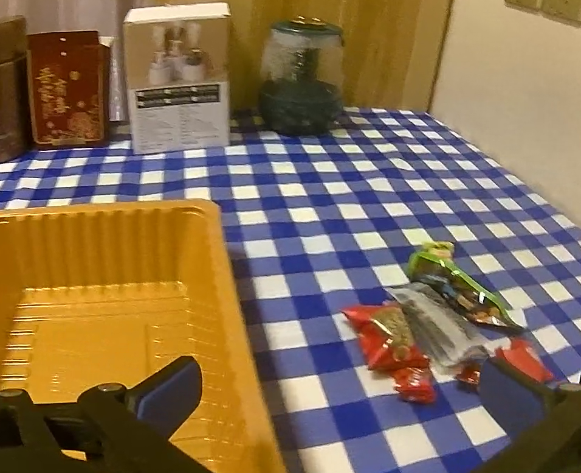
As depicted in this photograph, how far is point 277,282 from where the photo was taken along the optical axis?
0.39m

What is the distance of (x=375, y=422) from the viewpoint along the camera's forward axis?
0.893ft

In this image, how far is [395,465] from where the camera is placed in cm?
24.5

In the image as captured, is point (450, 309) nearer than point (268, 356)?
No

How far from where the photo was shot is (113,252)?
0.36 metres

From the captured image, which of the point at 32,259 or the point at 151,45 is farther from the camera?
the point at 151,45

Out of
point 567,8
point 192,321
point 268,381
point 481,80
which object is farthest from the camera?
point 481,80

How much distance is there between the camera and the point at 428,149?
26.34 inches

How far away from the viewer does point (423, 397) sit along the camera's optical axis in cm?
27.7

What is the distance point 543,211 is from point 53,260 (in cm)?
56.8

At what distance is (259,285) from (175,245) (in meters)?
0.08

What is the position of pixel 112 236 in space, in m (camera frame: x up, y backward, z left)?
(0.001, -0.358, 0.149)

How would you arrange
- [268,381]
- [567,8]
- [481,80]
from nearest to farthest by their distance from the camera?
[268,381] → [567,8] → [481,80]

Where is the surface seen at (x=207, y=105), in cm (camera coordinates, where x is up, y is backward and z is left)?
(17.2, -57.6, 11.2)

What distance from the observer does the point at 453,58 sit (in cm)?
73.8

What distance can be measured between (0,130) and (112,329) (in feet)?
1.30

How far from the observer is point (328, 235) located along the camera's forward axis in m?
0.45

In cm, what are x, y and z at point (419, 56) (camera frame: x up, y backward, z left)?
(33.1, -75.9, -22.7)

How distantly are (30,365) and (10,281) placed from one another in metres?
0.09

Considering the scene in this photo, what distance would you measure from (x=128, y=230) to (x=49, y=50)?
340 millimetres

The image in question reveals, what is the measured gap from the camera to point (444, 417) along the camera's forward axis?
27.5 cm

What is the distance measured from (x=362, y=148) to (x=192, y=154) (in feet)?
0.80
